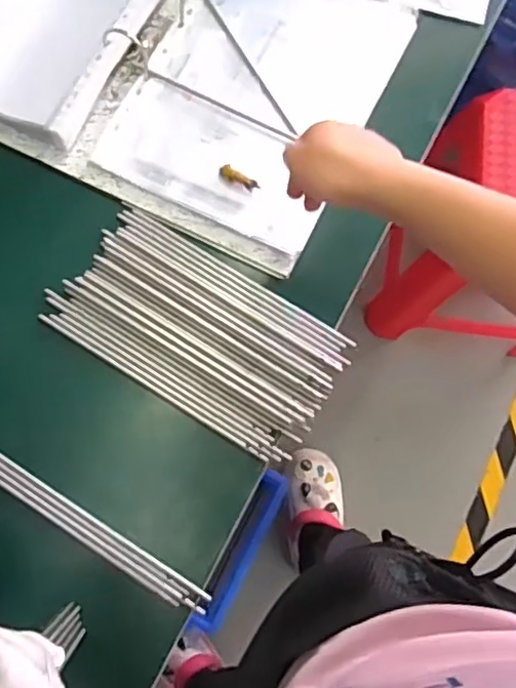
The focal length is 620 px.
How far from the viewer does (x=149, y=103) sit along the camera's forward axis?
62.8cm

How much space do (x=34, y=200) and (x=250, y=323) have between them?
308 mm

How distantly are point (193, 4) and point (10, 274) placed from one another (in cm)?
36.0

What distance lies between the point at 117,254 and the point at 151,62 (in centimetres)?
21.7

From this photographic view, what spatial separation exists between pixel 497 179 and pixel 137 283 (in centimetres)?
62.6

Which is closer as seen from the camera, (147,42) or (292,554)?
(147,42)

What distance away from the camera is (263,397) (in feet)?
1.895

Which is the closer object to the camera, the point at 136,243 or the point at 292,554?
the point at 136,243

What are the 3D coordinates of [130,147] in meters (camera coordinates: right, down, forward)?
(-0.132, -0.202, 0.612)

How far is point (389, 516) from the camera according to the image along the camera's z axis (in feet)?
3.937

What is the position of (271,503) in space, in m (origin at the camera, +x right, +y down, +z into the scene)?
(0.015, 0.285, 1.155)

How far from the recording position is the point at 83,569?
53.1 centimetres

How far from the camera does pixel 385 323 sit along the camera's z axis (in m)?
1.312

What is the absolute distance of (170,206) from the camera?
61.4 cm

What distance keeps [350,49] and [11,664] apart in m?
0.635

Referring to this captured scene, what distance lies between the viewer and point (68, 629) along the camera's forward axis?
509mm

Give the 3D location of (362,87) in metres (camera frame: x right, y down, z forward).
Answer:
(0.104, -0.269, 0.659)

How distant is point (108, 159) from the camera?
0.608 metres

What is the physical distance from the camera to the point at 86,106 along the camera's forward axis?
602mm

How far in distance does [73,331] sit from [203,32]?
35.2 cm
